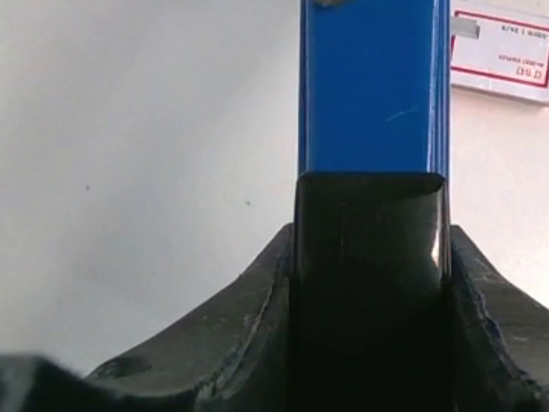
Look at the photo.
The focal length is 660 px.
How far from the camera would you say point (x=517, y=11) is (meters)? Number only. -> 0.26
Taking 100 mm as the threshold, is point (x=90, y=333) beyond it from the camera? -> yep
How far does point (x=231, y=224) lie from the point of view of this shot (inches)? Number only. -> 10
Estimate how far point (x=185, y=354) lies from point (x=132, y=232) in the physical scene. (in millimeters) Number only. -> 175
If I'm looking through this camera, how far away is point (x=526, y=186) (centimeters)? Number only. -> 25
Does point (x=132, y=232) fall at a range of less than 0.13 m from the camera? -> nope
